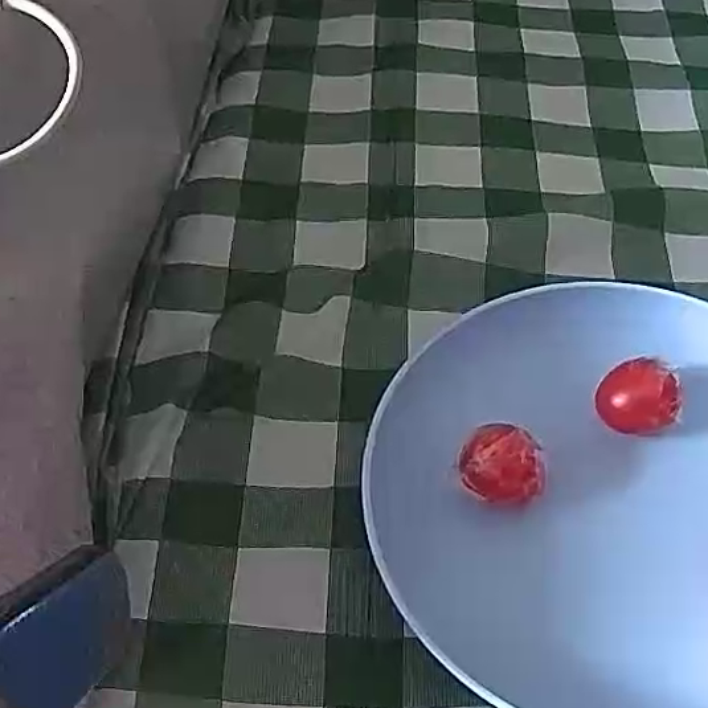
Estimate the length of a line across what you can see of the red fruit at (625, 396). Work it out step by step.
True size: about 3.2 cm
Endpoints: (596, 396), (680, 396)
Apparent size = 680 - 596 = 84 px
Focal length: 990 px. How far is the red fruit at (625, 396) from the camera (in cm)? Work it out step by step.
Distance = focal length * true size / apparent size = 990 * 3.2 / 84 = 37.7 cm
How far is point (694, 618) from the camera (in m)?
0.326
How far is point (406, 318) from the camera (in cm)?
40.8
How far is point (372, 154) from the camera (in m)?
0.481
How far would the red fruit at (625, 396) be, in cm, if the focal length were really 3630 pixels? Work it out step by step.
Distance = focal length * true size / apparent size = 3630 * 3.2 / 84 = 138.3 cm
